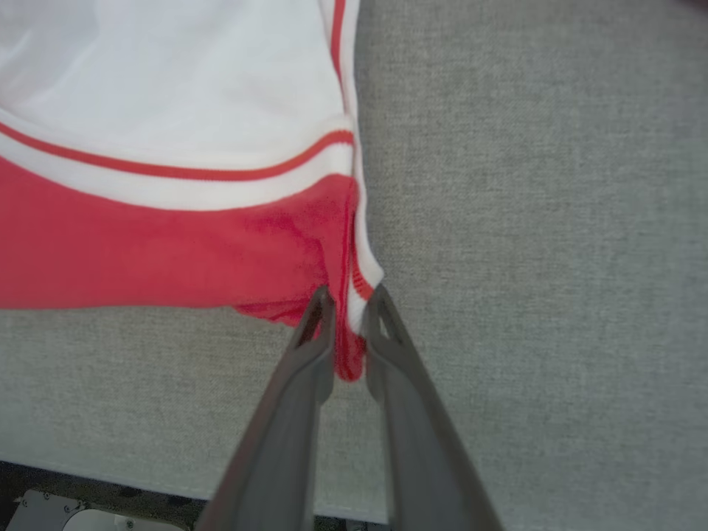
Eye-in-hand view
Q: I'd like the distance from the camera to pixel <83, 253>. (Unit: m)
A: 0.128m
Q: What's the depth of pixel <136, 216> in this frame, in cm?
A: 12.5cm
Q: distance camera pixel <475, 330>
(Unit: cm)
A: 12.2cm
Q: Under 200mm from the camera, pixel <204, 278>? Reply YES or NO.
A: YES
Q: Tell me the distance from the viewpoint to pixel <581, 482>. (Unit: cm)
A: 12.5cm
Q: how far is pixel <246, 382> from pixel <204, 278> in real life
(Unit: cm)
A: 4.1cm
